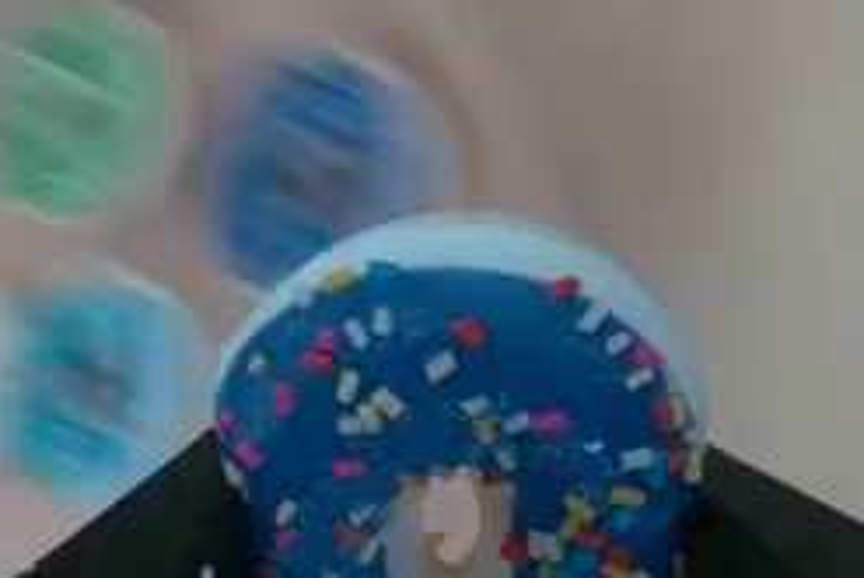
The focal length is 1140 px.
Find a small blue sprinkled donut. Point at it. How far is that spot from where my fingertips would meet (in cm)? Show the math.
Where the fingertips would meet: at (446, 468), depth ≈ 10.9 cm
Small blue sprinkled donut: at (459, 429), depth ≈ 8.7 cm
Forward = object depth - fingertip depth = 8.7 - 10.9 = -2.2 cm
Right of the fingertips ≈ -0.1 cm
Down from the fingertips ≈ -0.7 cm
Distance = √(forward² + right² + down²) = √((-2.2)² + (-0.1)² + (-0.7)²) = 2.3 cm
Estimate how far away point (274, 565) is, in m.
0.09
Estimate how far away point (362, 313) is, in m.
0.09
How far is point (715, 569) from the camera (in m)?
0.09
